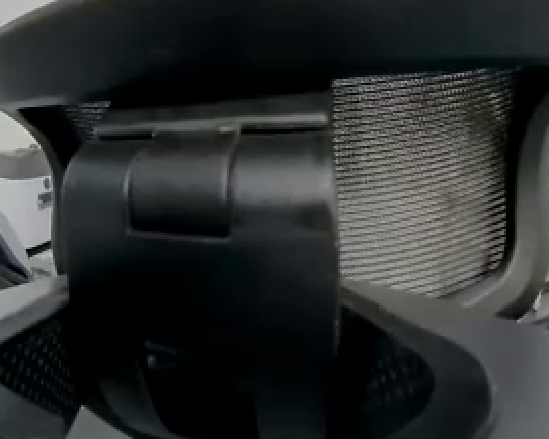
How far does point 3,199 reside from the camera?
90.2cm

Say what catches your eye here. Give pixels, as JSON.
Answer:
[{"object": "black support block", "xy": [199, 270]}]

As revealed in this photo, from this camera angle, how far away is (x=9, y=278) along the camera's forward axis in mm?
222

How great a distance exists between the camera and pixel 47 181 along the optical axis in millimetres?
1104

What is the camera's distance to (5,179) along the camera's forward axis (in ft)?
2.96

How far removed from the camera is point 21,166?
0.98 meters
